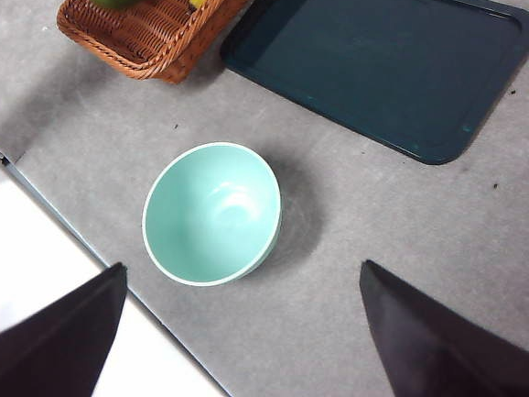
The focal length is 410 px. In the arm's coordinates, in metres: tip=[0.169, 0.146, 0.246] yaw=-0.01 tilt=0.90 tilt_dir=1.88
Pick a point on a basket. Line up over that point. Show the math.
Basket: pixel (154, 38)
Spot straight below the gripper: (350, 343)
Error right in the picture ≈ -0.190 m
Error up in the picture ≈ 0.337 m
Picture right, in the arm's axes = (cos(yaw), sin(yaw)) = (cos(-0.01), sin(-0.01)) = (1.000, -0.010)
Picture up, in the arm's axes = (-sin(yaw), cos(yaw)) = (0.010, 1.000)
Move = error right · picture right + error up · picture up = -0.190 · (1.000, -0.010) + 0.337 · (0.010, 1.000) = (-0.187, 0.339) m
Goal = tip + move = (0.169, 0.146) + (-0.187, 0.339) = (-0.018, 0.485) m
Length of the move = √((-0.187)² + 0.339²) = 0.387 m
Lined up before moving (within 0.02 m)? 0.387 ≥ 0.02, so no
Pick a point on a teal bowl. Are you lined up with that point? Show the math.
Teal bowl: pixel (212, 206)
Spot straight below the gripper: (350, 343)
Error right in the picture ≈ -0.113 m
Error up in the picture ≈ 0.120 m
Picture right, in the arm's axes = (cos(yaw), sin(yaw)) = (cos(-0.01), sin(-0.01)) = (1.000, -0.010)
Picture up, in the arm's axes = (-sin(yaw), cos(yaw)) = (0.010, 1.000)
Move = error right · picture right + error up · picture up = -0.113 · (1.000, -0.010) + 0.120 · (0.010, 1.000) = (-0.112, 0.121) m
Goal = tip + move = (0.169, 0.146) + (-0.112, 0.121) = (0.057, 0.267) m
Length of the move = √((-0.112)² + 0.121²) = 0.165 m
Lined up (within 0.02 m)? 0.165 ≥ 0.02, so no
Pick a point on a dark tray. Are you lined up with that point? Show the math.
Dark tray: pixel (405, 61)
Spot straight below the gripper: (350, 343)
Error right in the picture ≈ 0.077 m
Error up in the picture ≈ 0.237 m
Picture right, in the arm's axes = (cos(yaw), sin(yaw)) = (cos(-0.01), sin(-0.01)) = (1.000, -0.010)
Picture up, in the arm's axes = (-sin(yaw), cos(yaw)) = (0.010, 1.000)
Move = error right · picture right + error up · picture up = 0.077 · (1.000, -0.010) + 0.237 · (0.010, 1.000) = (0.079, 0.236) m
Goal = tip + move = (0.169, 0.146) + (0.079, 0.236) = (0.248, 0.382) m
Length of the move = √(0.079² + 0.236²) = 0.249 m
Lined up (within 0.02 m)? 0.249 ≥ 0.02, so no
